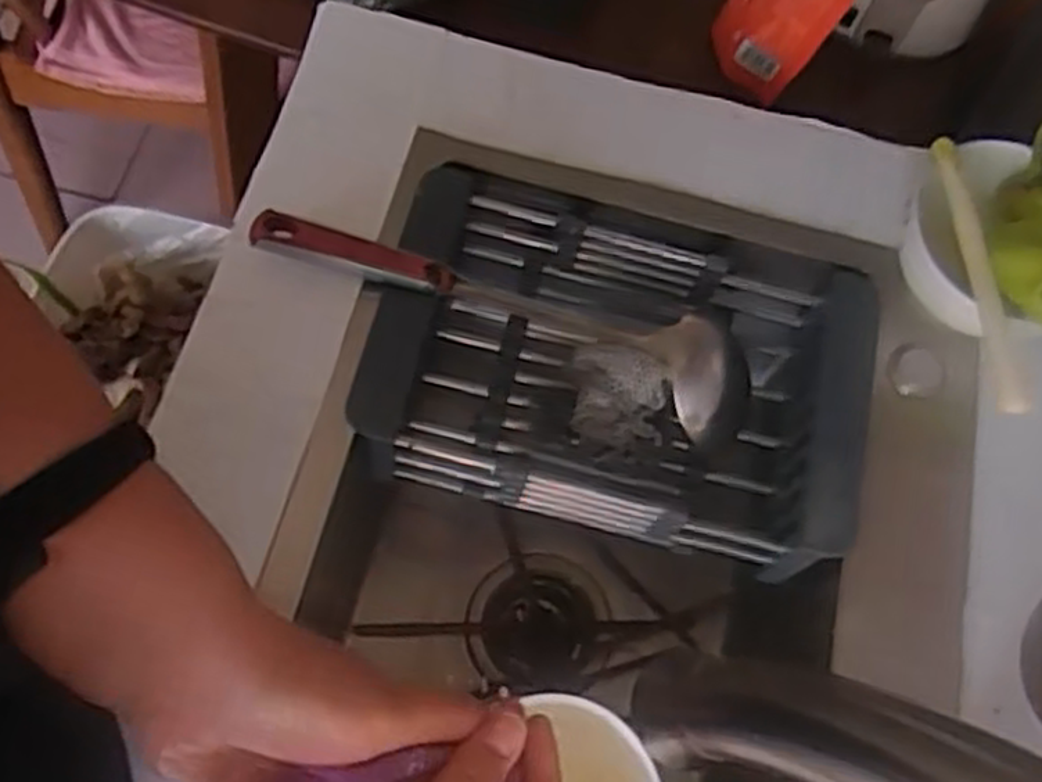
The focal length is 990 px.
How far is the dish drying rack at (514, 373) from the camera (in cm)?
66.5
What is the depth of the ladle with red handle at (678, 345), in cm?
63.5
